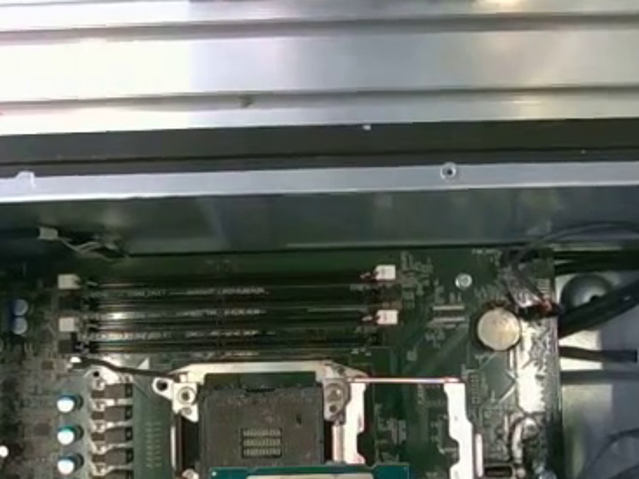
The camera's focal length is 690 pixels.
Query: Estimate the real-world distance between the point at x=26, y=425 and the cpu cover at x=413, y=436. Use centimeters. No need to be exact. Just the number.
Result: 18
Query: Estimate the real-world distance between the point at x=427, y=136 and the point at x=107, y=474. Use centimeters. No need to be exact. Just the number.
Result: 22
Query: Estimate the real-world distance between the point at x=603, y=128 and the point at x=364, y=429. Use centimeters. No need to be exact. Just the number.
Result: 18
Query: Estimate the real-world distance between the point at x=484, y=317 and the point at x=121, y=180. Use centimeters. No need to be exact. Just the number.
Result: 20
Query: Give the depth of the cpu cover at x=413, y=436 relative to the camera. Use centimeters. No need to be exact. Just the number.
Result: 32
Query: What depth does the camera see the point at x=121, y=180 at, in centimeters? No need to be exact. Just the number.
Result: 19
